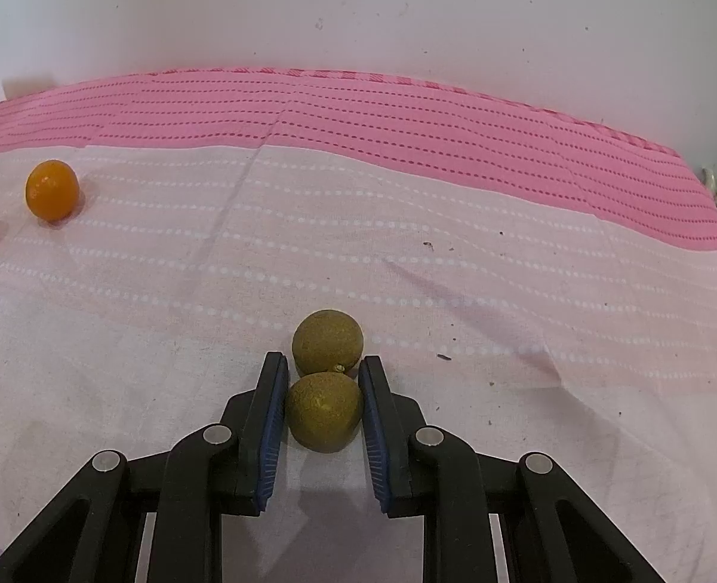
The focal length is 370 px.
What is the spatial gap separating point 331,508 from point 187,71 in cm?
37.1

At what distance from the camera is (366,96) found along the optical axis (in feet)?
0.88

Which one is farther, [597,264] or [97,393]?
[597,264]

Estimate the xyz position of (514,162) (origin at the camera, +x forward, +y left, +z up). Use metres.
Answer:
(0.237, -0.114, 0.091)

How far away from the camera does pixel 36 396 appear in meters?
0.10

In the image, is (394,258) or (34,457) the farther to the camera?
(394,258)

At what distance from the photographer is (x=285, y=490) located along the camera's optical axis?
10.3 cm

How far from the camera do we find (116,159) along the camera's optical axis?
7.66 inches

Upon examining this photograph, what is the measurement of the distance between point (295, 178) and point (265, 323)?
0.09m

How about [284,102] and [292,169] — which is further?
[284,102]

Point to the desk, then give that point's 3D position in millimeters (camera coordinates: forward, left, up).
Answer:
(439,224), at (185, -42, 34)

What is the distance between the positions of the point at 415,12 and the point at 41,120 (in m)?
0.37

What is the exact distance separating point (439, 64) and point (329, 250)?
0.24 metres

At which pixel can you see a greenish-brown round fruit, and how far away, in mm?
(324,413), 103 mm

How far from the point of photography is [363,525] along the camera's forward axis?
3.92 inches

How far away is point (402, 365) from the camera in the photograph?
0.14 metres

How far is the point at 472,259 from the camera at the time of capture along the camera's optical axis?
0.17m

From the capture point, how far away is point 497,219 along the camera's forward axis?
7.73 inches

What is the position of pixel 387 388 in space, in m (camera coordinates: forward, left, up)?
(0.102, -0.009, -0.027)
